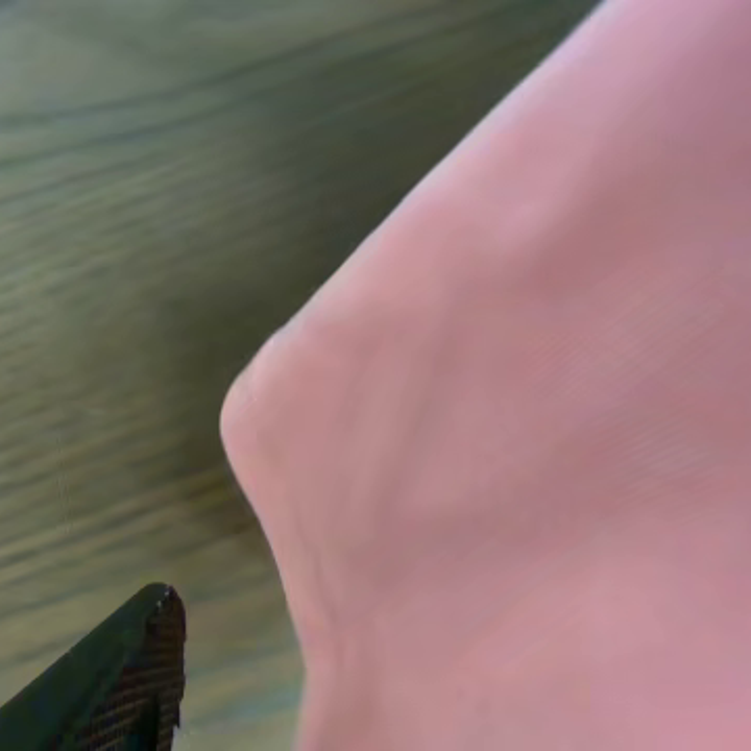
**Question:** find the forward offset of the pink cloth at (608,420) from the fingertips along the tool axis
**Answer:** 8.7 cm

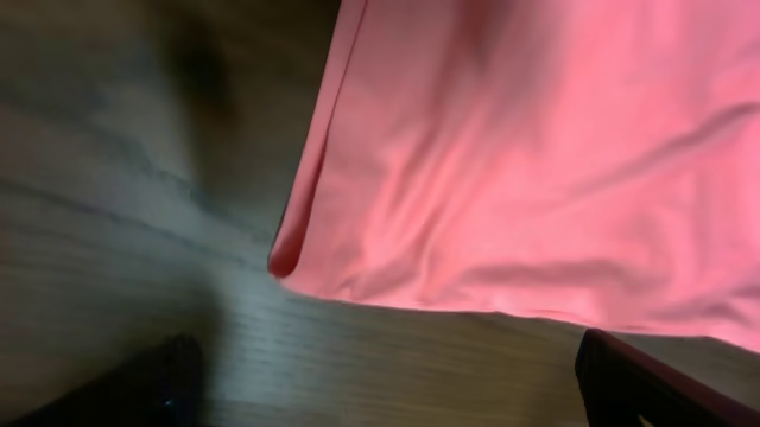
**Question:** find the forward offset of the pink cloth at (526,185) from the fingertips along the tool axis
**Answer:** 10.8 cm

